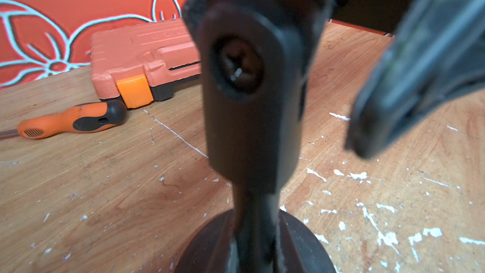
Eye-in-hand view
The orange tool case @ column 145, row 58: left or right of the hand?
left

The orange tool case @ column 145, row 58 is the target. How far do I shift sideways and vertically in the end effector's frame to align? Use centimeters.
15.3 to the left; 2.5 up

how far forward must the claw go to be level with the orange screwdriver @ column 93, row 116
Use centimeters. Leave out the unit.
14.6

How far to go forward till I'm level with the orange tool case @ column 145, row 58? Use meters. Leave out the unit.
0.220

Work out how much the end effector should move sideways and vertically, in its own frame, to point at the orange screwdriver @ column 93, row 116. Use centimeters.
18.9 to the left; 2.2 down

